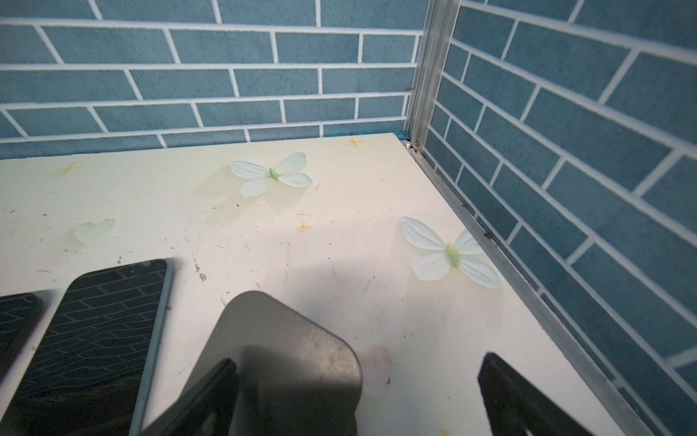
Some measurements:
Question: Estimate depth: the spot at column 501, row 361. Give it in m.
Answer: 0.179 meters

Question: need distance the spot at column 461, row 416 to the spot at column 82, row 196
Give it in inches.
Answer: 16.9 inches

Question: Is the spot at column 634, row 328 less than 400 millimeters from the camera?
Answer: yes

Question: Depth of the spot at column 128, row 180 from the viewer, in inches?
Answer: 12.0 inches

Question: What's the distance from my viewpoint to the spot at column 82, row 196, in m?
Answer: 0.282 meters

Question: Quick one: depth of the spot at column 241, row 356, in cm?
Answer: 10.1 centimeters

